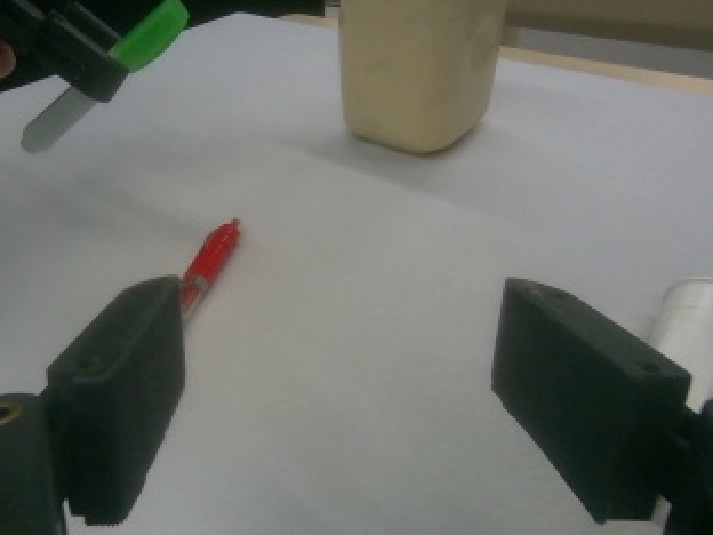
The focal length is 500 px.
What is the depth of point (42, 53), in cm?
23.8
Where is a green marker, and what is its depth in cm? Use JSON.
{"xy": [138, 49], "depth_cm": 25.1}
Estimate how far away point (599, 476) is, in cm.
7.4
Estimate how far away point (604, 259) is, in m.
0.24
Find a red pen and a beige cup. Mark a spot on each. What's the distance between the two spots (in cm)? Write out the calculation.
Red pen: pixel (218, 245), depth ≈ 25.6 cm
Beige cup: pixel (417, 44), depth ≈ 28.1 cm
Gap across the image ≈ 15.9 cm
Depth gap = 28.1 - 25.6 = 2.5 cm
Distance = sqrt(gap across the image^2 + depth gap^2) = sqrt(15.9^2 + 2.5^2) = 16.1 cm
